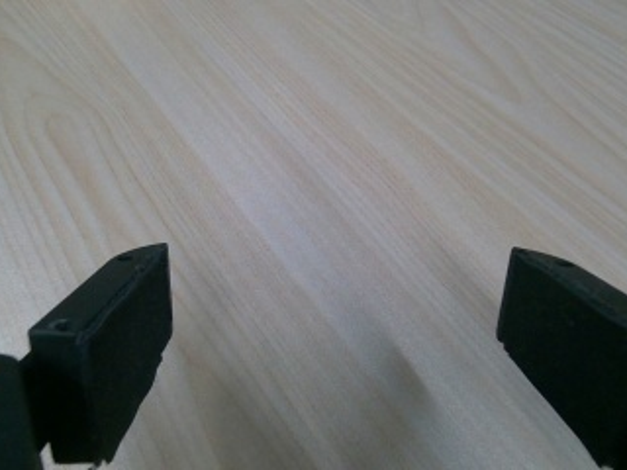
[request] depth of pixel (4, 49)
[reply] About 16.6 centimetres.
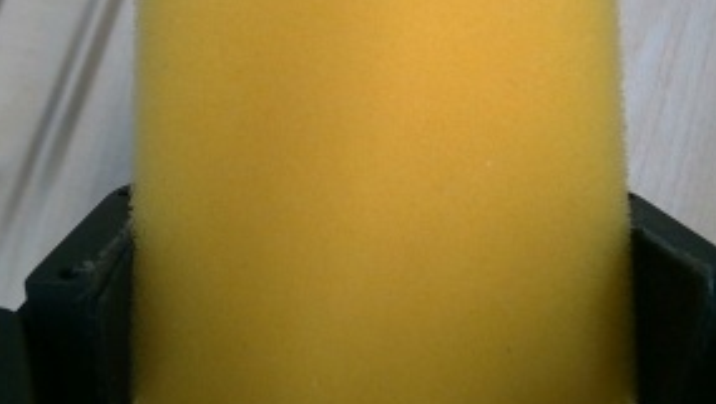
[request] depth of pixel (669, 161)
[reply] About 16.4 centimetres.
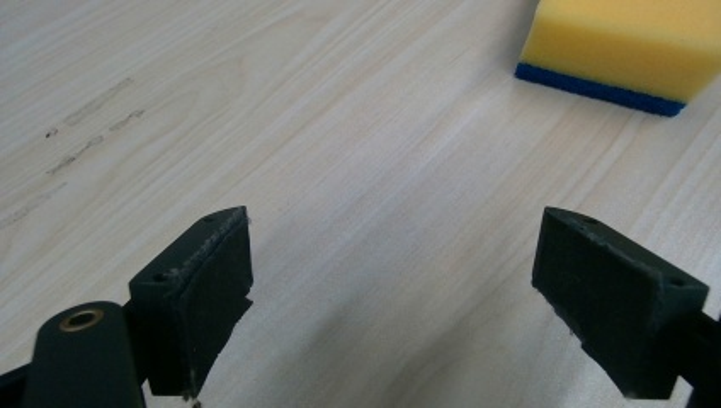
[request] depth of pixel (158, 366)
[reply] About 6.6 centimetres.
